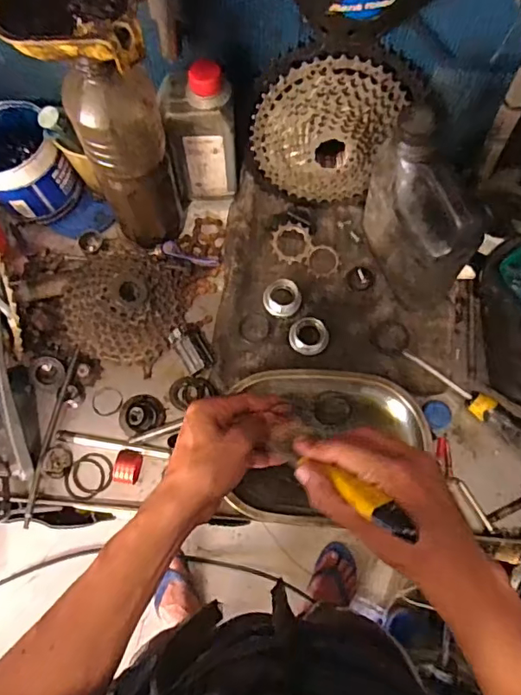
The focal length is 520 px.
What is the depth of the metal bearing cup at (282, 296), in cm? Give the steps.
Endpoints: (262, 298), (302, 298)
True span: about 4.5 cm
Span in the image = 302 - 262 = 40 px
Depth = focal length * true span / span in the image = 520 * 4.5 / 40 = 58.5 cm
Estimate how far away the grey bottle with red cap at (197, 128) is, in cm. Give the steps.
Endpoints: (197, 58), (211, 200)
True span: about 15.4 cm
Span in the image = sqrt((211 - 197)^2 + (200 - 58)^2) = 143 px
Depth = focal length * true span / span in the image = 520 * 15.4 / 143 = 56.0 cm
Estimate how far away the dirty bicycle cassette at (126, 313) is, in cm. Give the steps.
Endpoints: (68, 278), (184, 322)
True span: about 13.7 cm
Span in the image = sqrt((184 - 68)^2 + (322 - 278)^2) = 124 px
Depth = focal length * true span / span in the image = 520 * 13.7 / 124 = 57.5 cm
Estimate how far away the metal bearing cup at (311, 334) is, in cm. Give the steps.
Endpoints: (287, 336), (329, 336)
True span: about 4.6 cm
Span in the image = 329 - 287 = 42 px
Depth = focal length * true span / span in the image = 520 * 4.6 / 42 = 57.0 cm
